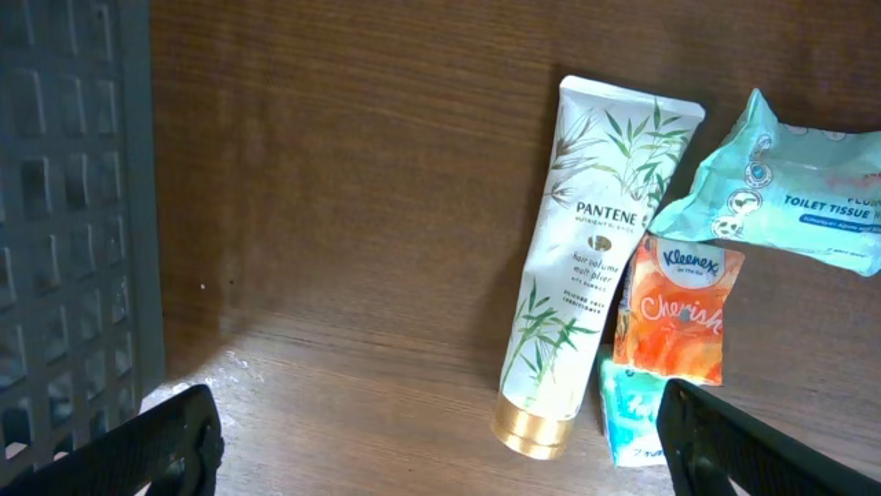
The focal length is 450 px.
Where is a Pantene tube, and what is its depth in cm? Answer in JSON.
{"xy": [625, 128], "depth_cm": 23.4}
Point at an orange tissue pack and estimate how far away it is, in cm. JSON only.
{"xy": [680, 273], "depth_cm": 23.9}
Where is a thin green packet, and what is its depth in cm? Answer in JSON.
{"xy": [785, 194], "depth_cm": 21.0}
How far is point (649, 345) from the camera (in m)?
0.24
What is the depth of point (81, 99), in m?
0.22
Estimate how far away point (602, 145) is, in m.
0.23
